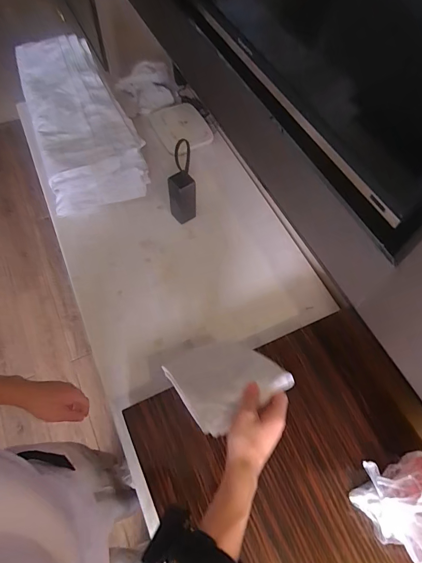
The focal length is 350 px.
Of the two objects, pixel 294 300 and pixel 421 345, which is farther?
pixel 294 300

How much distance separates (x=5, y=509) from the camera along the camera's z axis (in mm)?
306

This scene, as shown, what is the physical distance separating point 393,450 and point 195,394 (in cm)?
36.6

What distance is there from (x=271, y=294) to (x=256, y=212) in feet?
0.93

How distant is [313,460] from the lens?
2.014 feet

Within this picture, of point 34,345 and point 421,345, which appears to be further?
point 34,345

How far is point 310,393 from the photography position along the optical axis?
66.9 cm

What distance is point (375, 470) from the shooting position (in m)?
0.55

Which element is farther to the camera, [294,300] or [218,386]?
[294,300]

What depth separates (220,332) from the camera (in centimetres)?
78.1

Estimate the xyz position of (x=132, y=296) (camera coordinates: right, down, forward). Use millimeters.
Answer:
(-185, 34, 830)

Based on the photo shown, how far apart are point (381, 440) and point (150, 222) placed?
709mm

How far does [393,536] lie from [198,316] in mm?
515

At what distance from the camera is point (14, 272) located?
1.61 meters

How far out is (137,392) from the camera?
0.71 m

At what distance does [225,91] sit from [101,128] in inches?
17.12

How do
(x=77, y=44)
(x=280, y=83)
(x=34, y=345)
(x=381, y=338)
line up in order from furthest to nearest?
(x=34, y=345)
(x=77, y=44)
(x=280, y=83)
(x=381, y=338)

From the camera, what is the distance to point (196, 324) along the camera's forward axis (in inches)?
31.39

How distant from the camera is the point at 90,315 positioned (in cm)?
79.0

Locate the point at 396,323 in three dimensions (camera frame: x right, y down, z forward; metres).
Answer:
(0.289, 0.066, 0.553)

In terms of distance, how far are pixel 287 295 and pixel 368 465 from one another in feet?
1.32

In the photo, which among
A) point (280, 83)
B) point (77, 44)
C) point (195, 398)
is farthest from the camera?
point (77, 44)

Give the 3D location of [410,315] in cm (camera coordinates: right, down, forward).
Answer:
(29.5, 5.0, 52.6)
